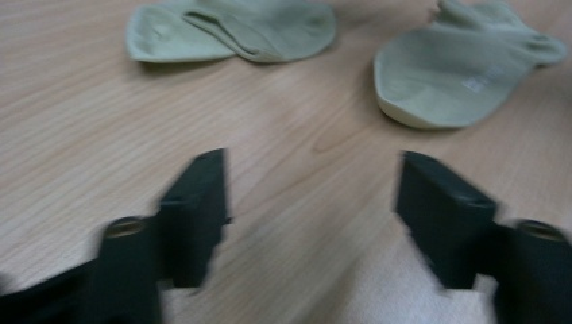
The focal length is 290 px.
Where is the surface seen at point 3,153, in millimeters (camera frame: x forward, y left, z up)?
(128, 124, 4)

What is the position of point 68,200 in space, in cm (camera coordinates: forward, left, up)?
(11.8, 8.9, -1.6)

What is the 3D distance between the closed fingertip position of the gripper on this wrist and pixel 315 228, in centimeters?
2.2

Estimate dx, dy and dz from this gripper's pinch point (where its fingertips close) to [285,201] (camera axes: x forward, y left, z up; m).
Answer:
(0.014, 0.010, -0.010)

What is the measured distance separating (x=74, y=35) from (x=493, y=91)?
26.6 cm

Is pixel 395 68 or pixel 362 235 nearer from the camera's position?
pixel 362 235

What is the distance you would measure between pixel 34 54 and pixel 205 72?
0.323 ft

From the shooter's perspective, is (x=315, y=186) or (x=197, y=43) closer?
(x=315, y=186)

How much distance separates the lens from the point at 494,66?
7.88 inches

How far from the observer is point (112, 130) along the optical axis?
0.463 feet

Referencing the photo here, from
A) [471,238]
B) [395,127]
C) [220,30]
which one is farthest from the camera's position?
[220,30]

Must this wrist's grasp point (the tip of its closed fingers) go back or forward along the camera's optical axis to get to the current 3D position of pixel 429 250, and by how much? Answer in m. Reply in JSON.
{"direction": "back", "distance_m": 0.035}

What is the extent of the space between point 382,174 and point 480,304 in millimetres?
63

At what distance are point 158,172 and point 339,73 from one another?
0.121m

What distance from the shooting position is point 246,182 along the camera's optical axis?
0.432ft

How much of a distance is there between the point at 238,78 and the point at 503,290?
15.4cm

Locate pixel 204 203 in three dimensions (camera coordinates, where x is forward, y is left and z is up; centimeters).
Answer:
(7.2, 2.0, -1.0)

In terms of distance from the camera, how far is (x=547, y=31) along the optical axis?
24.7cm

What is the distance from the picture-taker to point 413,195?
0.086m

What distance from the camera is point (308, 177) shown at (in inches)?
5.37

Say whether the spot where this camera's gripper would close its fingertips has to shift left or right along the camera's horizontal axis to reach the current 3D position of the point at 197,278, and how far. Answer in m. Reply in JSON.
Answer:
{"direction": "left", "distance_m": 0.031}

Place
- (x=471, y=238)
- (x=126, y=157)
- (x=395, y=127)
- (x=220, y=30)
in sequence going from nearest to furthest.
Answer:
(x=471, y=238) → (x=126, y=157) → (x=395, y=127) → (x=220, y=30)

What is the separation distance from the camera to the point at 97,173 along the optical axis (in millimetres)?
127

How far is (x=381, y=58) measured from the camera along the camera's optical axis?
0.634 feet

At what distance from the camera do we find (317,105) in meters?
0.165

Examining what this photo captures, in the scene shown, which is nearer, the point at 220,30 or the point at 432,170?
the point at 432,170

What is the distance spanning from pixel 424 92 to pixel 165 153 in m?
0.154
